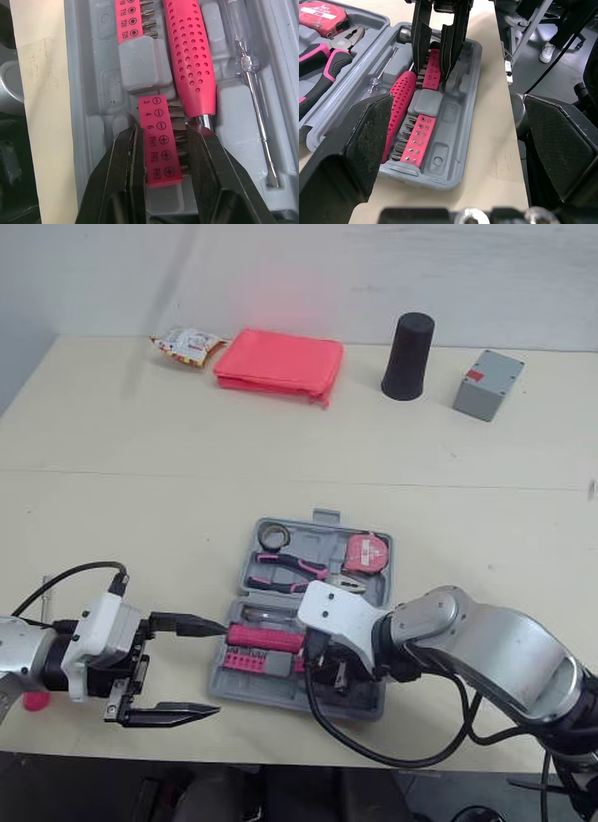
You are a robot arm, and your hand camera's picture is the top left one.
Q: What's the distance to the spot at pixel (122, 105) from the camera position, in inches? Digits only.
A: 4.4
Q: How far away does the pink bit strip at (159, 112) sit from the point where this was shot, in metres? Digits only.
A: 0.095
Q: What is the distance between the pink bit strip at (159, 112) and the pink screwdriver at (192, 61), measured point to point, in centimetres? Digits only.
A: 3.3
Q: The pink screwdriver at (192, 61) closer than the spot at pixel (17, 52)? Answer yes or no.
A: yes
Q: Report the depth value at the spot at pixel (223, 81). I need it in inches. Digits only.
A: 4.0
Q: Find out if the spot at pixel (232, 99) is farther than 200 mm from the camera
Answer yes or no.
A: no
